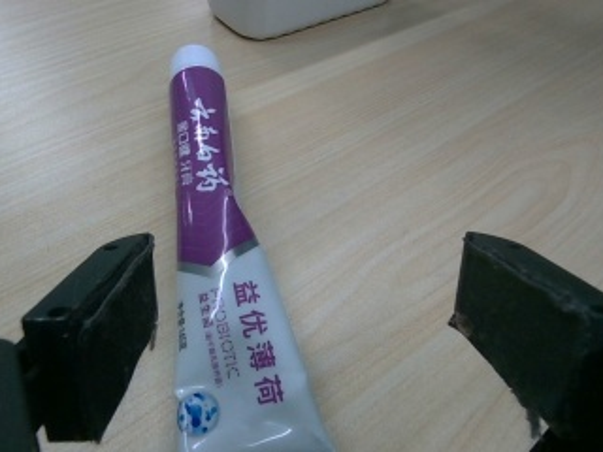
- depth of pixel x=260, y=57
- I'd estimate 266 millimeters.
- the depth at the tube seen at x=223, y=283?
- Around 133 millimeters.
- I'd like the distance from the camera to pixel x=379, y=38.
- Somewhere near 294 millimeters.
- whether pixel x=509, y=355 is farther from the viewer than pixel x=230, y=338
True or false?
- false
- In this image, is pixel x=51, y=21 over 140 millimeters away from the camera? True or false?
- true
- What's the spatial distance between the tube seen at x=223, y=283 and pixel x=260, y=57?
- Somewhere around 185 millimeters.
- From pixel x=51, y=21, how far is pixel x=4, y=317?
- They're about 232 millimeters apart.
